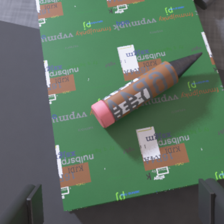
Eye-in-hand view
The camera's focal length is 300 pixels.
Operator: How far from the camera would you say the marker at pixel column 141, row 89 is?
Robot: The camera is 20 centimetres from the marker at pixel column 141, row 89.
Operator: the camera and the book at pixel column 153, row 131 more than 10 centimetres apart? Write 1 for yes and 0 for no.
Robot: 1
Operator: Where along the depth axis is the point at column 185, row 89, counting from the camera?
Robot: The depth is 21 centimetres.
Operator: How distant is the point at column 127, row 8 from the book at pixel column 153, row 131?
Robot: 10 centimetres
